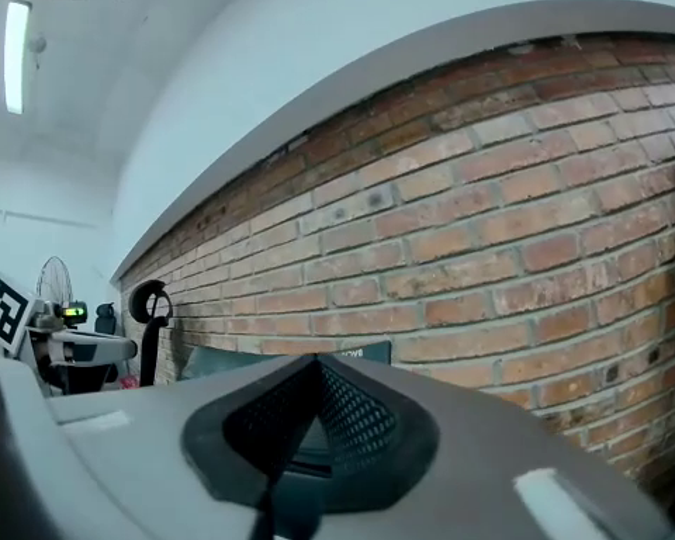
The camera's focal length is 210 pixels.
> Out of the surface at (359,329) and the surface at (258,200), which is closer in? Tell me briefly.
The surface at (359,329).
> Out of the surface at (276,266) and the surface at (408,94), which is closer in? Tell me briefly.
The surface at (408,94).
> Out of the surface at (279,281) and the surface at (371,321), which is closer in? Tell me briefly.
The surface at (371,321).
